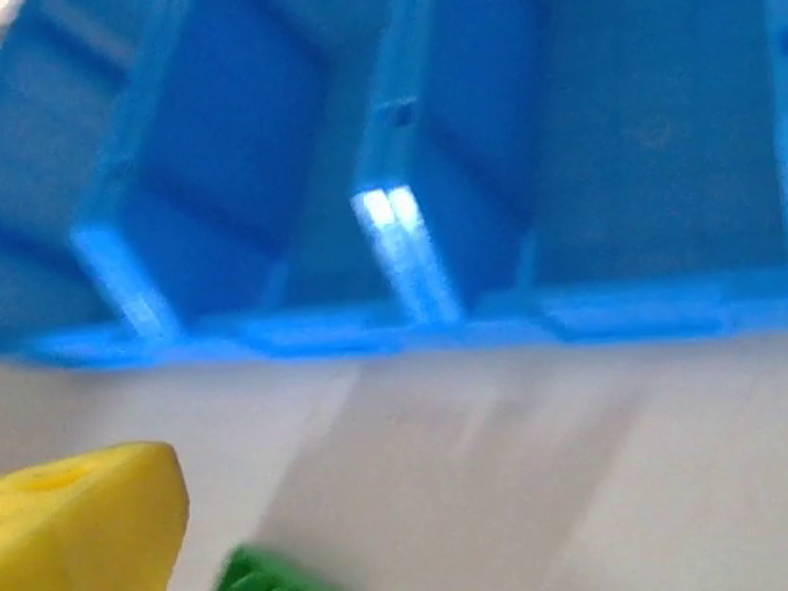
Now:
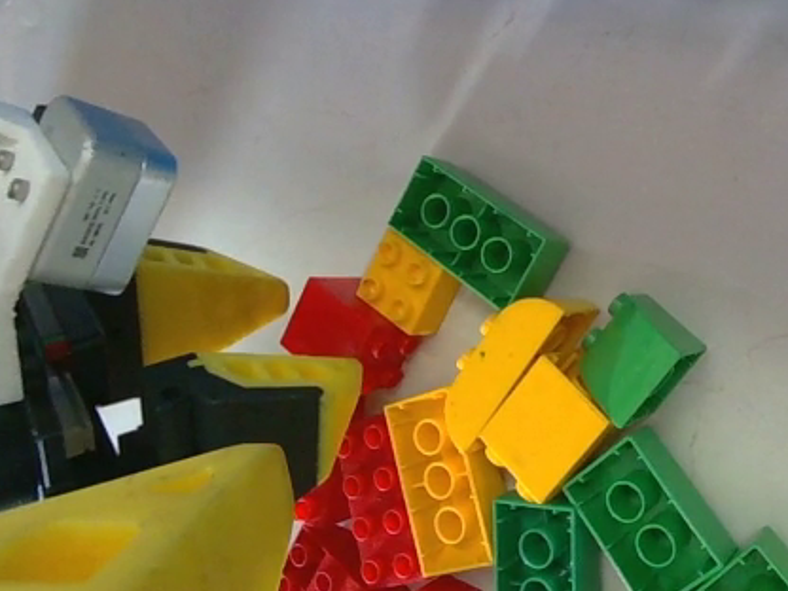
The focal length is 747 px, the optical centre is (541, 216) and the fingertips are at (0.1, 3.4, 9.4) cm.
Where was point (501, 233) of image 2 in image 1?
out of view
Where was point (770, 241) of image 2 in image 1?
[514, 574]
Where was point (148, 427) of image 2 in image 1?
out of view
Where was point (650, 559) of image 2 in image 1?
out of view
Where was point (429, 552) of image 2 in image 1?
out of view
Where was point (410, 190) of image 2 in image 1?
[225, 577]
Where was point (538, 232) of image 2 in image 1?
out of view
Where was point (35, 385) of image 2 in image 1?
out of view
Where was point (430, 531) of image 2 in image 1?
out of view
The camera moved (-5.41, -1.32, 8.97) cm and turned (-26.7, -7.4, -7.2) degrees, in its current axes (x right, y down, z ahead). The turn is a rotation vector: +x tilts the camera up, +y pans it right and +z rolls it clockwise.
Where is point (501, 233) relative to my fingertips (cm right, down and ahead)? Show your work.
Same point in image 1: out of view, so can't triangulate
Estimated depth ≈ 27.7 cm
Right of the camera = (x - centre x) × depth / focal length = (501 - 541) × 27.7 / 747 = -1.5 cm
Down from the camera = (y - centre y) × depth / focal length = (233 - 216) × 27.7 / 747 = 0.6 cm
Offset = (right, down, depth) - fingertips = (-1.5, 0.6, 27.7) - (0.1, 3.4, 9.4) = (-1.6, -2.8, 18.3) cm
If I closed now, would that point be between the fingertips? no
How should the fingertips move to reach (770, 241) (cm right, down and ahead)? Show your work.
Same point in image 1: (514, 574)
Lens distortion: small
Without the rotation = (514, 574) rotated by (26.7, 7.4, 7.2) degrees = (590, 203)
Shift in x = 590 - 770 = -180 px
Pixels from centre = 590 - 541 = 49 px
Depth = (focal length × move right - pixels from centre × move ahead) / shift = (747 × (-5.41) - 49 × 8.97) / (-180) = (-4041.27 - 439.53) / (-180) = -4480.8 / (-180) = 24.9 cm
Right of the camera = (x - centre x) × depth / focal length = (770 - 541) × 24.9 / 747 = 7.6 cm
Down from the camera = (y - centre y) × depth / focal length = (241 - 216) × 24.9 / 747 = 0.8 cm
Offset = (right, down, depth) - fingertips = (7.6, 0.8, 24.9) - (0.1, 3.4, 9.4) = (7.5, -2.6, 15.5) cm
If I closed now, would that point be between the fingertips? no
